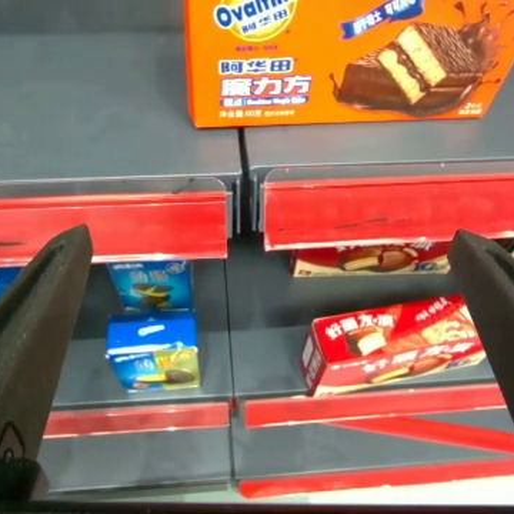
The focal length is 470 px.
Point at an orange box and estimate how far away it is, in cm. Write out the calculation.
Location: (297, 62)
Endpoints: (187, 63), (513, 63)
Apparent span = 513 - 187 = 326 px
Real span ~ 17.7 cm
Distance = focal length * real span / apparent span = 470 * 17.7 / 326 = 25.5 cm
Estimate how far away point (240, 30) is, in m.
0.235
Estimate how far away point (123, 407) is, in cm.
59.0
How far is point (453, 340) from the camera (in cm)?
53.8
